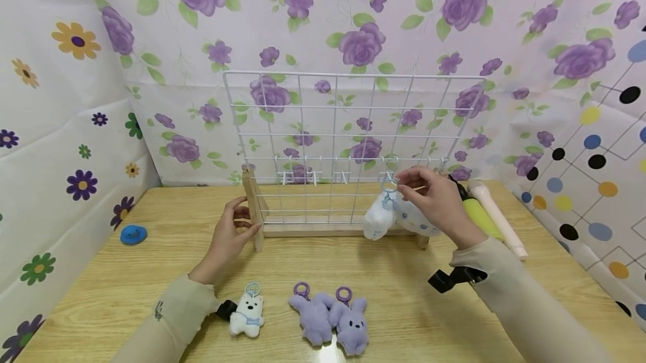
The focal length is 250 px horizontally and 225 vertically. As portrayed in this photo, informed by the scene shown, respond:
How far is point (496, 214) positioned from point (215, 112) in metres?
0.69

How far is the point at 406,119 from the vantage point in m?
0.59

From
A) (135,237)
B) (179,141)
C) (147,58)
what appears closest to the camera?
(147,58)

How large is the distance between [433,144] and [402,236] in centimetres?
28.0

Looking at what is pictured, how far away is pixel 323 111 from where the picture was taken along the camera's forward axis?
567mm

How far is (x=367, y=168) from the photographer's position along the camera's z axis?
688mm

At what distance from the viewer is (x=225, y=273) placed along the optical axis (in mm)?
487

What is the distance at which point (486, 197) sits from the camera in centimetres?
62.6

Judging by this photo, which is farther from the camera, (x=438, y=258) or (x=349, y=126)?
(x=349, y=126)

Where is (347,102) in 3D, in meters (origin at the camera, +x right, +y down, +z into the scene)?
(0.050, -0.199, 0.558)

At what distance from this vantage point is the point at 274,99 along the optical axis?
54.3cm

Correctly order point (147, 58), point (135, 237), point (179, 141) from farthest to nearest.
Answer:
point (179, 141), point (135, 237), point (147, 58)

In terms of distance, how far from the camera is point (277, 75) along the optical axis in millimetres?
507

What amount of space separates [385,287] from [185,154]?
0.56 m

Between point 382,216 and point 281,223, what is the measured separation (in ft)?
0.78

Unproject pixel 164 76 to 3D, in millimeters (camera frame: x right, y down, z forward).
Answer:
(-309, -227, 478)

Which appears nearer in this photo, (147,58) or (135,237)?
(147,58)

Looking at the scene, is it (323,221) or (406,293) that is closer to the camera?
(406,293)

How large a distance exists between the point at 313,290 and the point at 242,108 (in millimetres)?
443

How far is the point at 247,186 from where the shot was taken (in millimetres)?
439

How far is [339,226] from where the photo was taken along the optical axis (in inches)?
21.64

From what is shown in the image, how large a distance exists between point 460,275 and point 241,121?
0.52 m

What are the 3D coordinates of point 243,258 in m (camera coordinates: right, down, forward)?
(-0.167, 0.174, 0.511)
